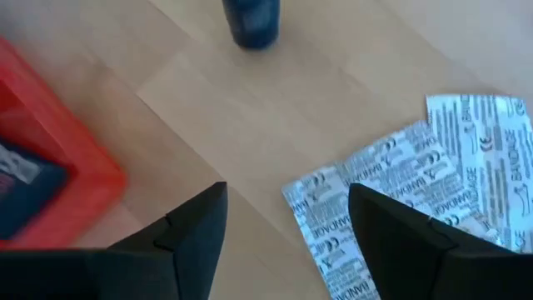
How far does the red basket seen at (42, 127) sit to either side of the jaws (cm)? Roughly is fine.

left by 14 centimeters

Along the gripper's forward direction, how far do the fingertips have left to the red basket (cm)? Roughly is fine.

5 centimeters

